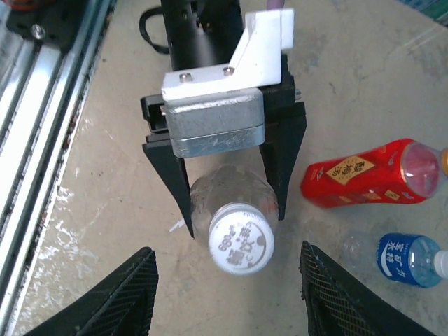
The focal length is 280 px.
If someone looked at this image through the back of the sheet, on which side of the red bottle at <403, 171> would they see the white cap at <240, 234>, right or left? right
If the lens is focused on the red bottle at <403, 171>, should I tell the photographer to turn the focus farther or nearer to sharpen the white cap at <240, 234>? nearer
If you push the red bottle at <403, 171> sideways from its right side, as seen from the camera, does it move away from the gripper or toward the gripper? toward the gripper
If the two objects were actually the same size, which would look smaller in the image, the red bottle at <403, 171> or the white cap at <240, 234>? the red bottle
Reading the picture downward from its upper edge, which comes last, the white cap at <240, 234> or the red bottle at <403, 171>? the white cap
